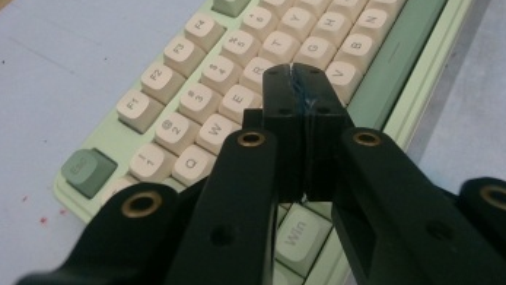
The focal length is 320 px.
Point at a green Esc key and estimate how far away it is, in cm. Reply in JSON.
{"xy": [88, 167], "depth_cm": 14.6}
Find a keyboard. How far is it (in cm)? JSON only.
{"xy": [350, 6], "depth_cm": 17.1}
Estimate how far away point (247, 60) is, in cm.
16.8
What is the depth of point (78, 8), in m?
0.285
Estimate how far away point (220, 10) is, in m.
0.191
